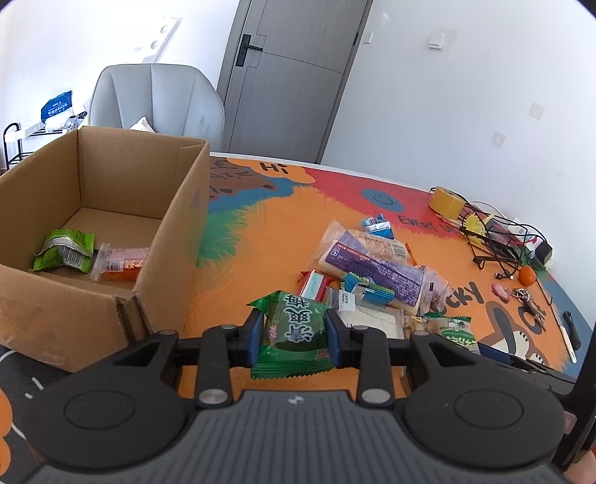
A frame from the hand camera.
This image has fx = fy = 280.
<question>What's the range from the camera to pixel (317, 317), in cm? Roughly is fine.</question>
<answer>The depth is 13 centimetres.</answer>
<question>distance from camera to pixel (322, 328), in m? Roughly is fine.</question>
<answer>I'd say 0.13 metres.</answer>
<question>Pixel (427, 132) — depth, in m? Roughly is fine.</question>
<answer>I'd estimate 1.01 metres.</answer>
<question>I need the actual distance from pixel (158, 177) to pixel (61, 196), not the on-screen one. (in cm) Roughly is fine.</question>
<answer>approx 10 centimetres</answer>
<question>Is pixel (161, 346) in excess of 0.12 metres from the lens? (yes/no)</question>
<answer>No</answer>
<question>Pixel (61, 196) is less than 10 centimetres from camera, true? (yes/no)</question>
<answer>No</answer>
